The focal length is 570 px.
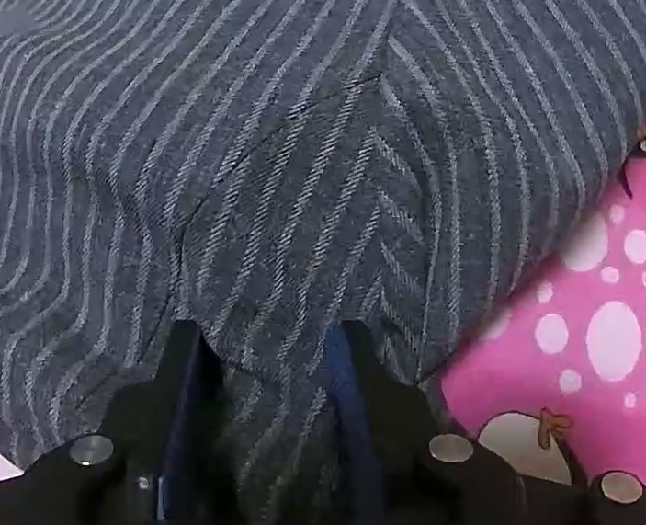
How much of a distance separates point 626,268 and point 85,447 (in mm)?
155

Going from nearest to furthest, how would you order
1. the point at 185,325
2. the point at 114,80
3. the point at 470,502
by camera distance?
the point at 470,502
the point at 185,325
the point at 114,80

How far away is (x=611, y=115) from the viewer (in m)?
0.138

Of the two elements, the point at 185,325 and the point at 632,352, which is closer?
the point at 185,325

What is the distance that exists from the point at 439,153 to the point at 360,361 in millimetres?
52

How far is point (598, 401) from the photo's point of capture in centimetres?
14.1

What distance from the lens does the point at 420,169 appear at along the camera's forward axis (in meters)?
0.125

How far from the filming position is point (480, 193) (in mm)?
127

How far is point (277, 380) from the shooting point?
0.118 m

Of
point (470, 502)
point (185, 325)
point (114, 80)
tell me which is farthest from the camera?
point (114, 80)

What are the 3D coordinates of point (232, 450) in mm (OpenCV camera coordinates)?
(-18, 39, 111)

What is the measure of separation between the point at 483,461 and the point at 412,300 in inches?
2.10

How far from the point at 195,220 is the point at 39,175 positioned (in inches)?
1.97

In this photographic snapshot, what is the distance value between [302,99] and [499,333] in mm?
83

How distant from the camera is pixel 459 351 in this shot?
15.0cm

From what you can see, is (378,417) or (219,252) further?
(219,252)

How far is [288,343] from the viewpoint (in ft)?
0.394

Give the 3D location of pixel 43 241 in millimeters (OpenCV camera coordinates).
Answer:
(-71, -4, 131)

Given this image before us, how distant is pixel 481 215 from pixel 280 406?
0.062m

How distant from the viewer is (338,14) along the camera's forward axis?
138 mm

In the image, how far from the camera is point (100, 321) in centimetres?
12.5

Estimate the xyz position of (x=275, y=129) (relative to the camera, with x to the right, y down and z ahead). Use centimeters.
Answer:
(-1.0, -2.9, 12.2)
